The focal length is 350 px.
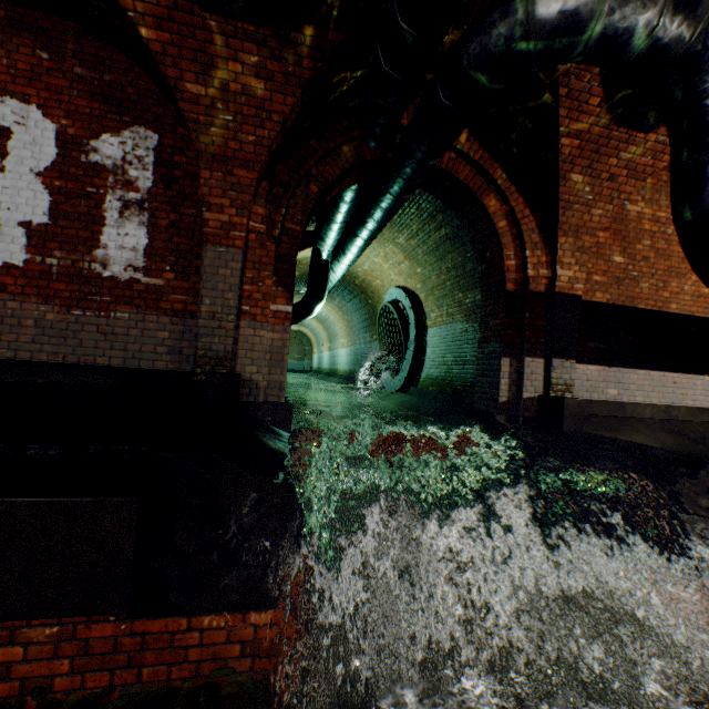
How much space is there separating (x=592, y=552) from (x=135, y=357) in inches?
197

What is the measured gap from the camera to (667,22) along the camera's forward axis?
9.16ft

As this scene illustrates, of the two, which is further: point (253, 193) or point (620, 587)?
point (253, 193)

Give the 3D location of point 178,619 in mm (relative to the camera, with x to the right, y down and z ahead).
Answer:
(-1122, 1696, 2266)

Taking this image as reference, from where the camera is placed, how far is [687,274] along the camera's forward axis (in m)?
6.24

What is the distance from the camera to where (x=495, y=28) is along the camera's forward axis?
9.96 feet

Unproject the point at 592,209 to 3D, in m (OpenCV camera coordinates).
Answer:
(3.52, -2.14, 5.25)

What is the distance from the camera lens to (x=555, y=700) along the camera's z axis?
3088 millimetres

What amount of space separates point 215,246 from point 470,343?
5.43 m

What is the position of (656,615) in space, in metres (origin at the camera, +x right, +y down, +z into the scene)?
(2.65, 2.29, 3.11)

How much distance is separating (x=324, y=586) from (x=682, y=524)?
124 inches

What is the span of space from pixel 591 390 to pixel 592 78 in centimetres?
426

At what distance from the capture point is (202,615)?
2.30 m

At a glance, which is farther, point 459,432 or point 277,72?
point 459,432

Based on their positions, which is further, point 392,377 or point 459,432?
point 392,377

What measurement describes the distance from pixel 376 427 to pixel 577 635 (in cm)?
429

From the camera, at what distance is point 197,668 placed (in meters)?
2.28

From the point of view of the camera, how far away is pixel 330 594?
94.2 inches

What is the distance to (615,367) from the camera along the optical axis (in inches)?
230

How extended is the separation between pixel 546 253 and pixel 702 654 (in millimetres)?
4819

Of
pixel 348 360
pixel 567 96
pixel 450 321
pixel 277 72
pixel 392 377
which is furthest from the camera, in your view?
pixel 348 360

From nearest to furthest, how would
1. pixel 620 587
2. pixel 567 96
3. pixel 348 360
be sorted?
pixel 620 587, pixel 567 96, pixel 348 360

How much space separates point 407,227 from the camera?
28.2 ft
